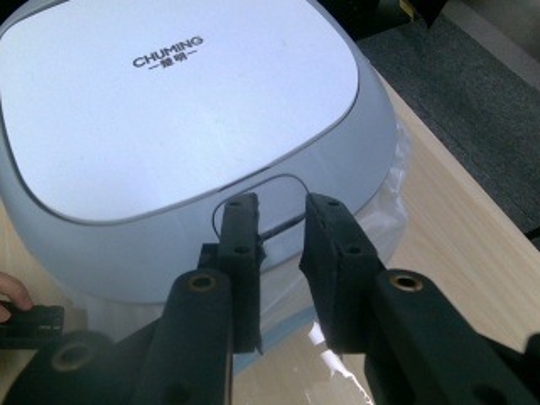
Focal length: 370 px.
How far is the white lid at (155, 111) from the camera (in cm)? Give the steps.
Real size ~ 16.1 cm
Endpoints: (2, 111), (346, 111)
Size in pixels = 346 - 2 = 344 px
Depth = focal length * real size / size in pixels = 370 * 16.1 / 344 = 17.3 cm
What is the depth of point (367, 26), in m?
1.496
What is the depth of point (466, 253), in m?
0.398
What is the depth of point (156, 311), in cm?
13.3
